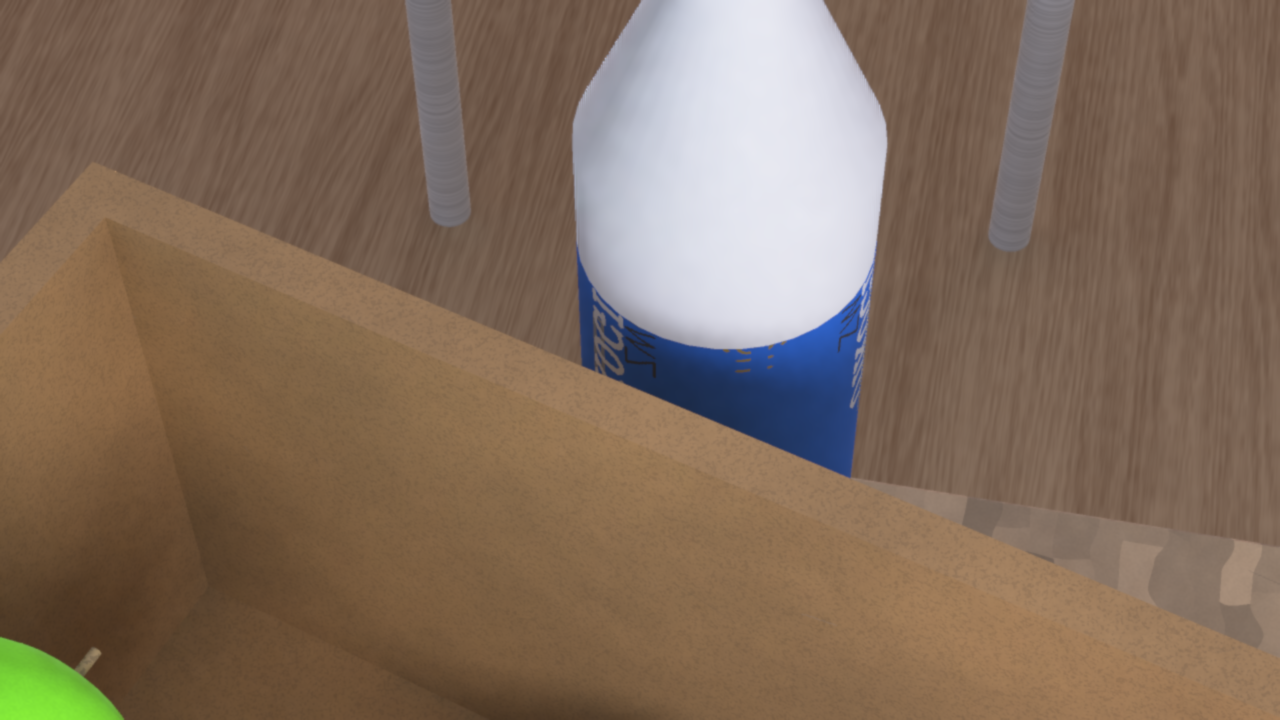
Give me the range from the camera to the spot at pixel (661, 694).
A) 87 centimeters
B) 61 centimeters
B
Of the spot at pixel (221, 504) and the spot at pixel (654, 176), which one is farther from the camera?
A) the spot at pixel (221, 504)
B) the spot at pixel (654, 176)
A
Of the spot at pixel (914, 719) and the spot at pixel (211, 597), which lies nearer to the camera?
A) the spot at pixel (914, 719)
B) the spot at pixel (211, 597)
A
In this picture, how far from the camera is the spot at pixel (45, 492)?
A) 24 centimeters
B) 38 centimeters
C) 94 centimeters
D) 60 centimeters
D
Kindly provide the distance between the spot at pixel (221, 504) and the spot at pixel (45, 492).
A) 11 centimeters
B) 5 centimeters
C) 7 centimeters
C
